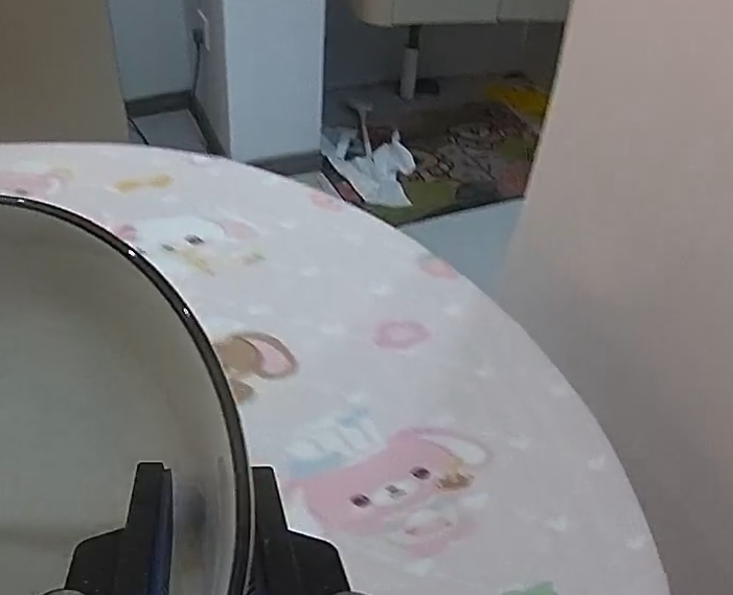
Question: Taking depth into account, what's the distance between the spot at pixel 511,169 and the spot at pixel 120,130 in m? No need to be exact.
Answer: ~1.1 m

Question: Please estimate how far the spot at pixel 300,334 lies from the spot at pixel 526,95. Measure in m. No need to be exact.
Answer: ~2.1 m

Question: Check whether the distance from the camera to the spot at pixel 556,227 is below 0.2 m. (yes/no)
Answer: No

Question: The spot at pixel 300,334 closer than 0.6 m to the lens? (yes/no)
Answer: Yes

